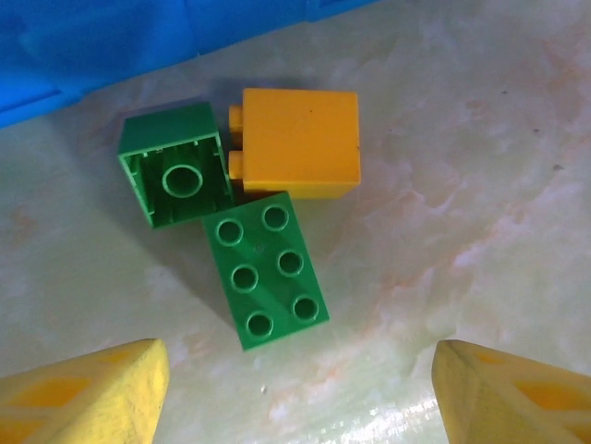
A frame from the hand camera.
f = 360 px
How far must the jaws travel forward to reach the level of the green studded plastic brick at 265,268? 3 cm
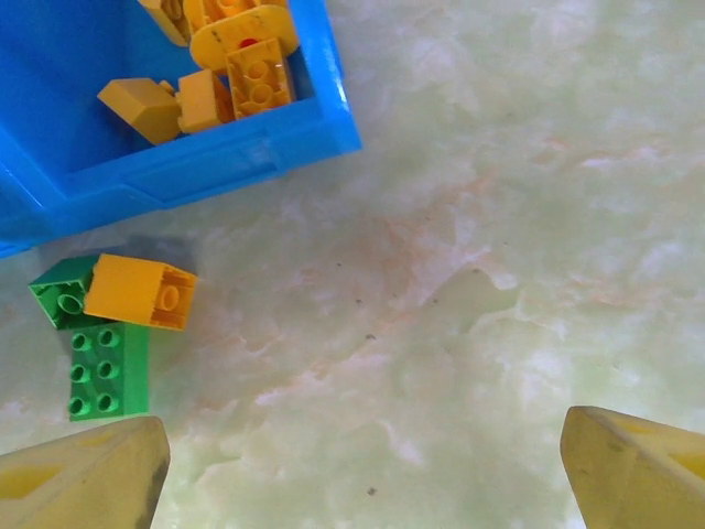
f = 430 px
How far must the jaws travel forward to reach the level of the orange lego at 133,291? 12 cm
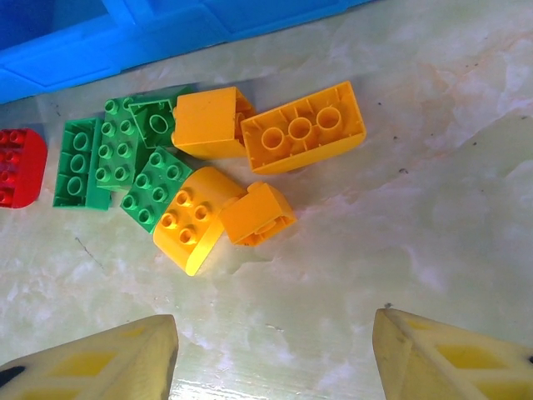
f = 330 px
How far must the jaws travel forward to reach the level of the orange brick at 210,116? 12 cm
